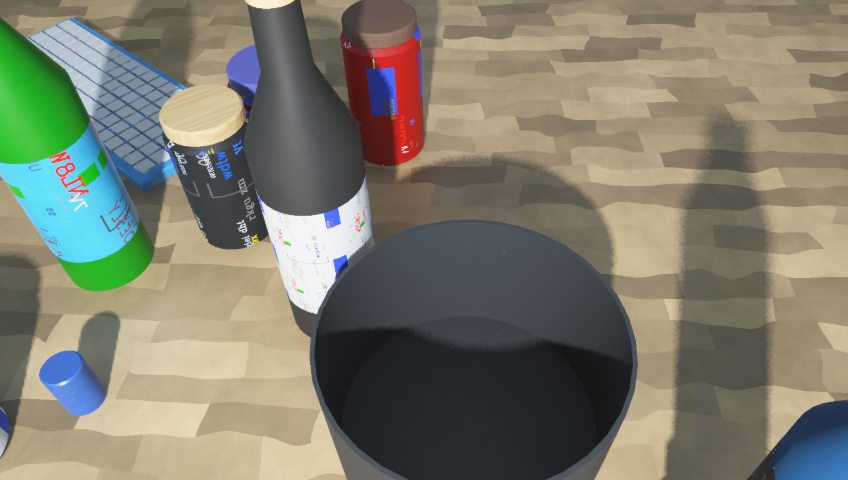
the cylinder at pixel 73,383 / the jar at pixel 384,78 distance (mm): 354
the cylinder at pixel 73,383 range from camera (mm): 478
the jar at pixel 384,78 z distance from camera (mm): 602
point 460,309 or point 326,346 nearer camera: point 326,346
